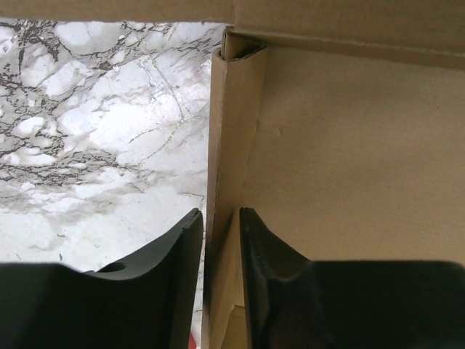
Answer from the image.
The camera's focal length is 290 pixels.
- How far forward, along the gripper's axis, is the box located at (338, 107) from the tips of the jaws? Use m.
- 0.034 m
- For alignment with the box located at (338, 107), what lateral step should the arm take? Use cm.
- 5.8 cm right
